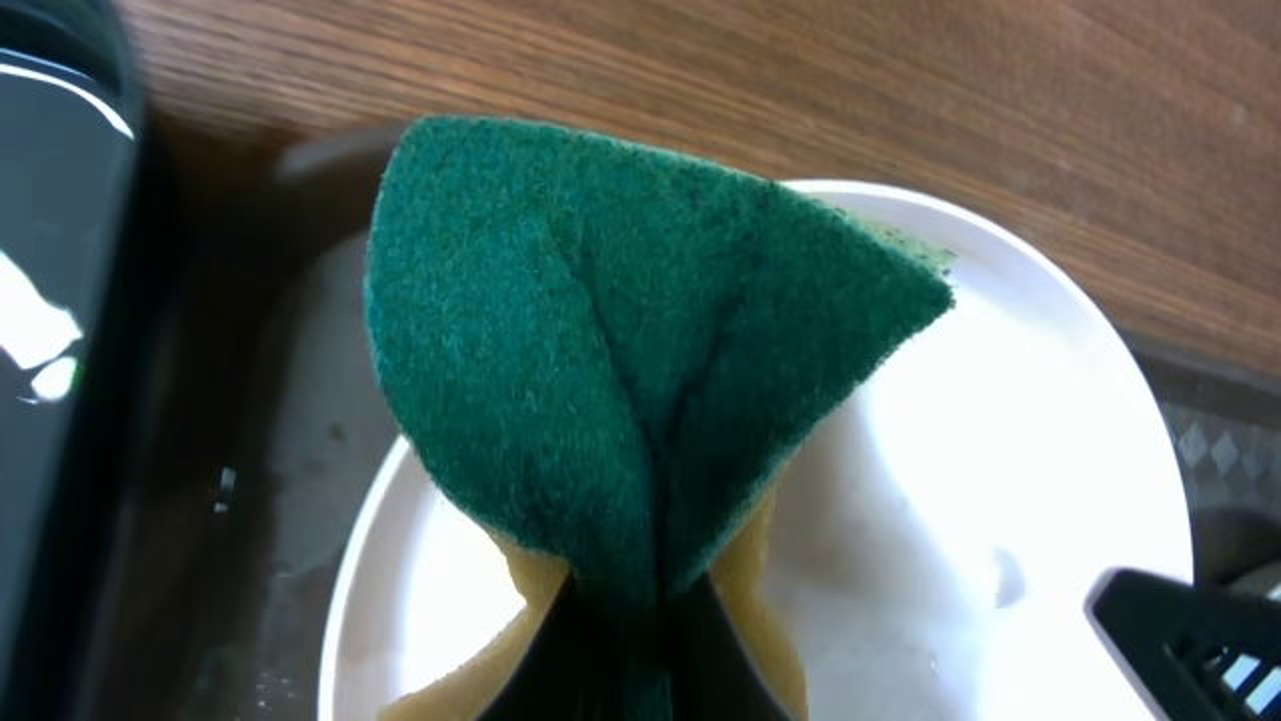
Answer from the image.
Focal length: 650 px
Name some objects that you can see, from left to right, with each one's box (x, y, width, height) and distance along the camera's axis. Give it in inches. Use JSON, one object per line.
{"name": "black glossy tray", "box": [86, 128, 1195, 593], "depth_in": 4.8}
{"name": "white plate", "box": [318, 180, 873, 541], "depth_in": 6.4}

